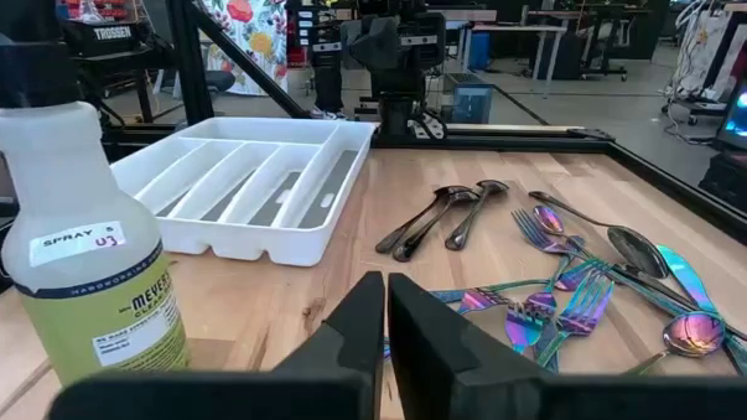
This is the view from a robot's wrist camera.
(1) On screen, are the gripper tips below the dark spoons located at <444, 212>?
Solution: Yes
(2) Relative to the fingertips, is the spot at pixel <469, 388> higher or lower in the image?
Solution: Lower
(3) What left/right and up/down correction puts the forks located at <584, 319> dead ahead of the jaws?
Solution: Right by 174 mm / down by 125 mm
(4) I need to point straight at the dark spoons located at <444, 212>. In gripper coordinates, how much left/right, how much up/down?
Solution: Right by 103 mm / down by 101 mm
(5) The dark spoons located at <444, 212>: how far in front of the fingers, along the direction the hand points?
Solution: 356 mm
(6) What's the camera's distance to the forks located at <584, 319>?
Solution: 313 mm
